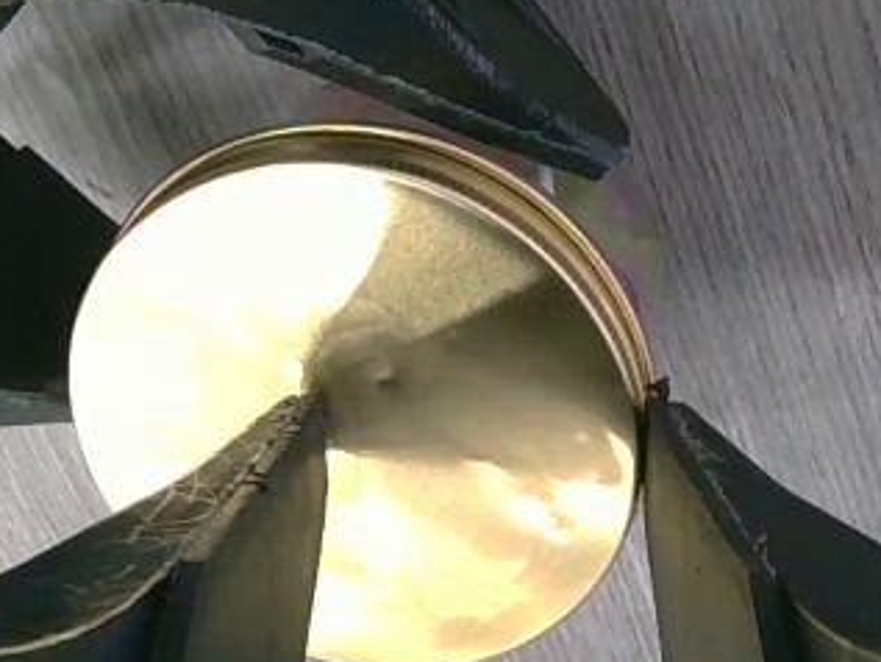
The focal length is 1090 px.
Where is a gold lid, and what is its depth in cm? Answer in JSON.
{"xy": [373, 268], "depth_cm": 13.8}
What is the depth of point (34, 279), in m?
0.177
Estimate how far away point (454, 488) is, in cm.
14.9
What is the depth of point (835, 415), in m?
0.205
